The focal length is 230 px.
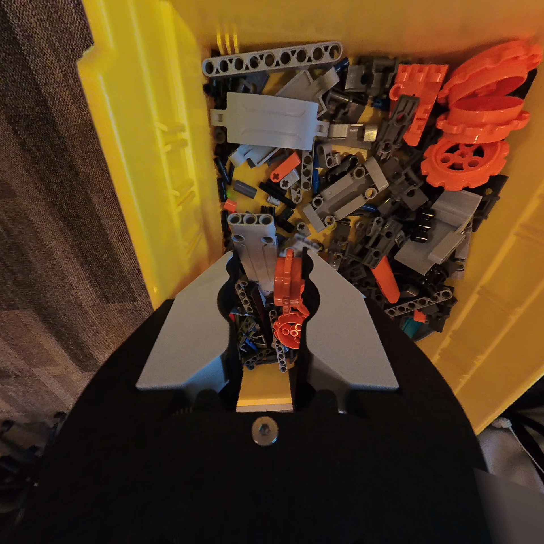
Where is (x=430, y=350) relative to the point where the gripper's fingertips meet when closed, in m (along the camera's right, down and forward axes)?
(0.148, 0.087, 0.060)

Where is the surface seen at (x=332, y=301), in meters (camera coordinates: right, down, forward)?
(0.024, 0.012, 0.092)

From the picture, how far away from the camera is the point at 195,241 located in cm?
12.2

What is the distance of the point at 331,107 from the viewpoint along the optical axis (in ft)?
0.447

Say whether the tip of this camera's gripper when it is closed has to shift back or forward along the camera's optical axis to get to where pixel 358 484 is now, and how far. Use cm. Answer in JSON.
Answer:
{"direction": "back", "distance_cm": 11.0}

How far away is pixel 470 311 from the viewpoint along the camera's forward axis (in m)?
0.174

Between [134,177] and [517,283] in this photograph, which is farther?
[517,283]

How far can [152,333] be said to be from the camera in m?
0.079

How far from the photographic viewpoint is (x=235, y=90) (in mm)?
129

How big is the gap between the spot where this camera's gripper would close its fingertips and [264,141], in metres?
0.064

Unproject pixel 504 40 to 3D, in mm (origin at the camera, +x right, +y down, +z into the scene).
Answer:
(109, -108, 107)

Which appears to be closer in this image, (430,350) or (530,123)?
(530,123)

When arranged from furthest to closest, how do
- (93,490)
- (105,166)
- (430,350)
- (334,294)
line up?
(105,166) → (430,350) → (334,294) → (93,490)

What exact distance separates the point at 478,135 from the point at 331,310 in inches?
4.92

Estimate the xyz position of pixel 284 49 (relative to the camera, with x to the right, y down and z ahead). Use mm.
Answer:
(6, -110, 113)

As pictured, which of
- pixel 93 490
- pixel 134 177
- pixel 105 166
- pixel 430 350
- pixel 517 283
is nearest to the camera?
pixel 93 490

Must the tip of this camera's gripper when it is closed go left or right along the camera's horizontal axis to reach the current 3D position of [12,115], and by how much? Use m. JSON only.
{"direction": "left", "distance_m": 0.787}

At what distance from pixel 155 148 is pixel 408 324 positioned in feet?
0.746

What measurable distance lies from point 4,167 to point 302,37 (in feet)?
3.754

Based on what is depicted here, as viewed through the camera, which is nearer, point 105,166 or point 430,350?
point 430,350

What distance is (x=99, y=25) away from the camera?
0.185ft

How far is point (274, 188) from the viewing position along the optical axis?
0.162 metres

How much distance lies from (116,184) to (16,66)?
1.032 metres

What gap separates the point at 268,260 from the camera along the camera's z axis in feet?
0.444

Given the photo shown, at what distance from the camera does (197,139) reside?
4.61 inches

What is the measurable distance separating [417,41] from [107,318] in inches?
55.15

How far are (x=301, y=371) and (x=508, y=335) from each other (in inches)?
6.47
